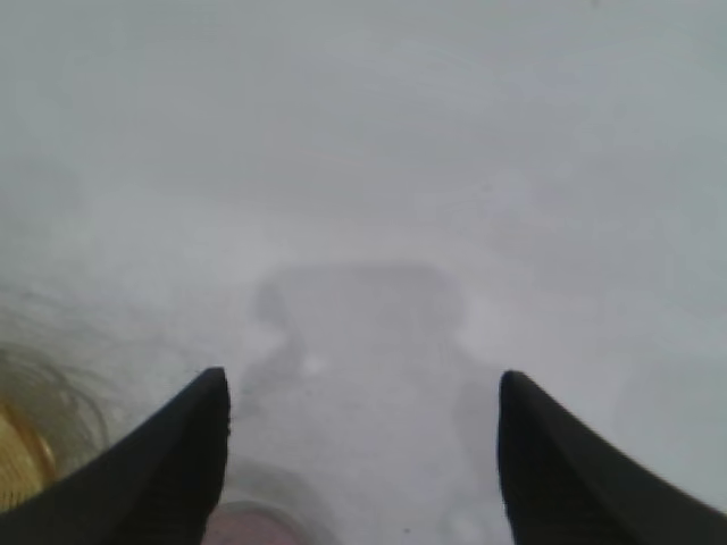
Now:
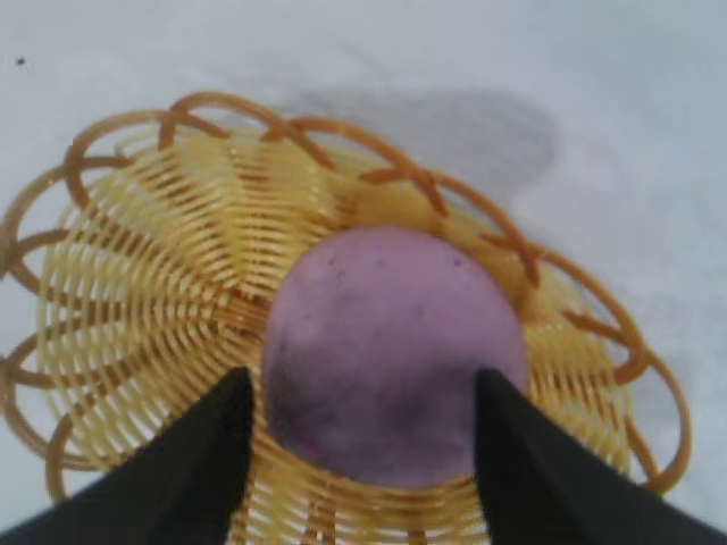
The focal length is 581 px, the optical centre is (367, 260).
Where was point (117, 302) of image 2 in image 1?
out of view
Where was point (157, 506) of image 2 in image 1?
on the gripper
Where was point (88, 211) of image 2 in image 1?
out of view
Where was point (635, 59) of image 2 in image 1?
[59, 230]
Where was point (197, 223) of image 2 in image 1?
out of view
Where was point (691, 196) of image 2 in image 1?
[114, 302]
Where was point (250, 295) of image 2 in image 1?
out of view
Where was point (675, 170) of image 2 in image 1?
[100, 289]
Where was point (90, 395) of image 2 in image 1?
out of view
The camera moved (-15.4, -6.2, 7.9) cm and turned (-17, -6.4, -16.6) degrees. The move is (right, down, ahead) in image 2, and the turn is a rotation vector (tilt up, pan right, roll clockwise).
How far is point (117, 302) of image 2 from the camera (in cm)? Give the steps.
In image 1: out of view, so can't triangulate
Depth: about 14.7 cm
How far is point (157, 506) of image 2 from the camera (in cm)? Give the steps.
In image 1: it moves with the camera, so can't triangulate
Depth: about 7.3 cm
